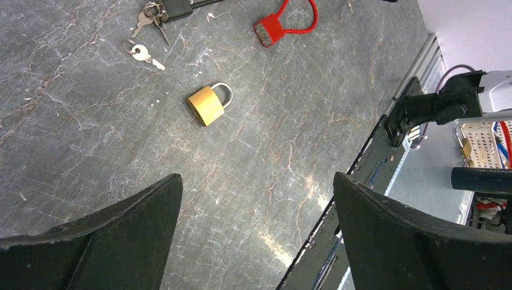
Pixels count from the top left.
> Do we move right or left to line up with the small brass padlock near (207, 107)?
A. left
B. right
A
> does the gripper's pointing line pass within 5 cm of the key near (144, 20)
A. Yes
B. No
B
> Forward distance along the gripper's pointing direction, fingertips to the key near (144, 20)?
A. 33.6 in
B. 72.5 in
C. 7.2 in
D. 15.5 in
C
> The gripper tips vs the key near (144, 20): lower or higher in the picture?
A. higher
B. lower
B
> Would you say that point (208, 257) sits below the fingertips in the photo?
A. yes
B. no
A
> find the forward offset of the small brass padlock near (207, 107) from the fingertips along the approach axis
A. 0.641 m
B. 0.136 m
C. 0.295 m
B
